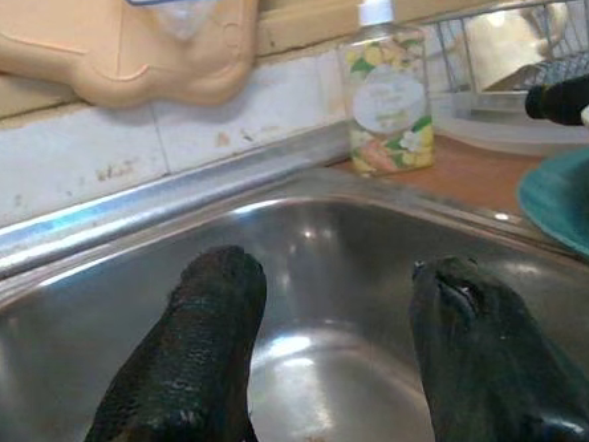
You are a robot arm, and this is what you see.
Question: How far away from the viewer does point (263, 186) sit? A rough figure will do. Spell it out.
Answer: Fifty-one centimetres.

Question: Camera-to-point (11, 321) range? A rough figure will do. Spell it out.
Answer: Thirty-nine centimetres.

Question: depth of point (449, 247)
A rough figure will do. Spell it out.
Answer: Thirty-seven centimetres.

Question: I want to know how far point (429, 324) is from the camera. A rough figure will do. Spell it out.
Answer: Nine centimetres.

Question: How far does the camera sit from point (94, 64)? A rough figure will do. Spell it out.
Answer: Forty-seven centimetres.

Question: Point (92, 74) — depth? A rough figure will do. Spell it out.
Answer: Forty-seven centimetres.

